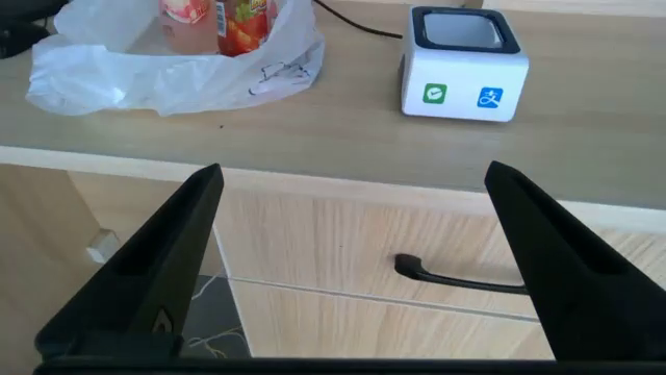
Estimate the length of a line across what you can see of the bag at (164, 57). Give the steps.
True size ≈ 23.2 cm
Opposite edges: (33, 57), (323, 57)
Size in the image = 323 − 33 = 290 px
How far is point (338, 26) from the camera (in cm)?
47.5
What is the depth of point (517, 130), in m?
0.291
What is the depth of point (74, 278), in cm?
106.7
